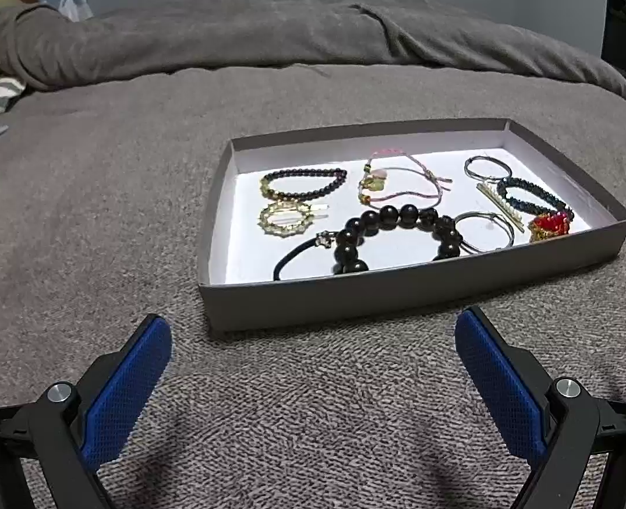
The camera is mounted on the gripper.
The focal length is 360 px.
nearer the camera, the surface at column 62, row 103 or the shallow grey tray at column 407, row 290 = shallow grey tray at column 407, row 290
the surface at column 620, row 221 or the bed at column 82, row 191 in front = surface at column 620, row 221
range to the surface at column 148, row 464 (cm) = 12.2
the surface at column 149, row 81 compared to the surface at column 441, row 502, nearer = surface at column 441, row 502
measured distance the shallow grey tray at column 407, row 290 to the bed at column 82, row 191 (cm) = 31.6
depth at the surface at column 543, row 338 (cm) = 16.4
